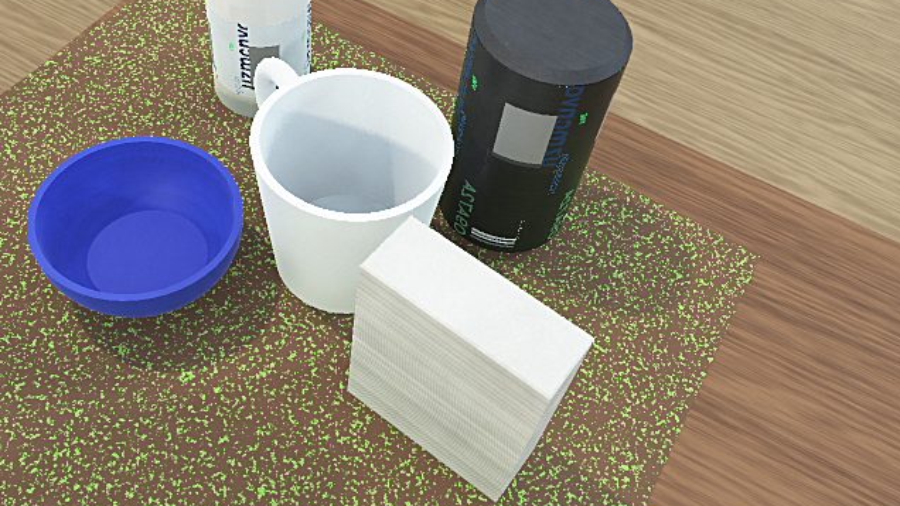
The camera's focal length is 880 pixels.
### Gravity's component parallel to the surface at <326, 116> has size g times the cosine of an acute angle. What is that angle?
6 deg

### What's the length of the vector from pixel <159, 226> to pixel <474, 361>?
0.188 m

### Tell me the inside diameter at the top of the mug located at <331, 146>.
0.074 m

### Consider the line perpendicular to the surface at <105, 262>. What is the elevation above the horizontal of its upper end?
90 deg

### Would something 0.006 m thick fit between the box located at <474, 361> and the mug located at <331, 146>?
yes

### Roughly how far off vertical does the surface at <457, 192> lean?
0 deg

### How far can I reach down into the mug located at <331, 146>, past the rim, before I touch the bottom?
0.074 m

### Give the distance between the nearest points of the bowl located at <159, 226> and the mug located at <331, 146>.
0.009 m

